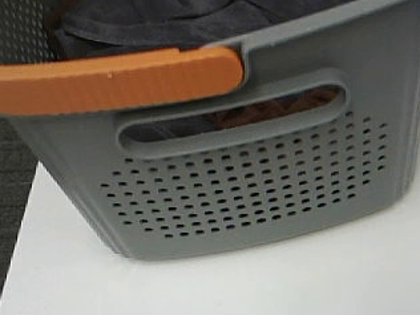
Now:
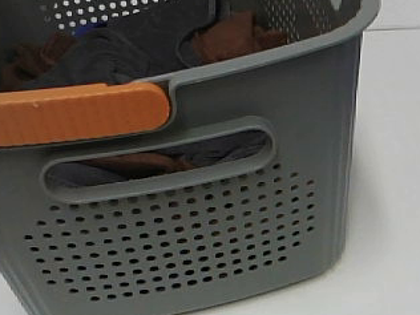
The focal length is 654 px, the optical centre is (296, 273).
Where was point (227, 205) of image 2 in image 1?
[298, 152]
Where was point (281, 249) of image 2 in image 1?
[350, 187]
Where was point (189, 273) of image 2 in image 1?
[258, 212]
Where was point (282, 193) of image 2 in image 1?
[353, 137]
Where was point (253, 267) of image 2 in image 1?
[321, 205]
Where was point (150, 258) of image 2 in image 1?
[221, 201]
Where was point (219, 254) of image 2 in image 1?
[289, 195]
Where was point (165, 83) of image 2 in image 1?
[238, 46]
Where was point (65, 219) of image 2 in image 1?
[139, 170]
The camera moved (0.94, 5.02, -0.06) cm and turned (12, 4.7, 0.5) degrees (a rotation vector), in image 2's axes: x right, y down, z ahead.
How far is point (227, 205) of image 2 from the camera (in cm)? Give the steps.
Match in image 1: (298, 152)
Lens distortion: small
Corrected for the turn = (298, 152) rotated by (-12, -4.7, -0.5) degrees = (244, 290)
Parallax in y = 290 − 205 = 85 px
Pixels from centre = 290 − 273 = 17 px
Depth = (focal length × move down − pixels from centre × move ahead) / parallax = (654 × 5.02 − 17 × (-0.06)) / 85 = (3283.08 − (-1.02)) / 85 = 3284.1 / 85 = 38.6 cm
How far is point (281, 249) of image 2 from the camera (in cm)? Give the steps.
Match in image 1: (350, 187)
Lens distortion: small
Corrected for the turn = (350, 187) rotated by (-12, -4.7, -0.5) degrees = (296, 324)
Parallax in y = 324 − 249 = 75 px
Pixels from centre = 324 − 273 = 51 px
Depth = (focal length × move down − pixels from centre × move ahead) / parallax = (654 × 5.02 − 51 × (-0.06)) / 75 = (3283.08 − (-3.06)) / 75 = 3286.14 / 75 = 43.8 cm
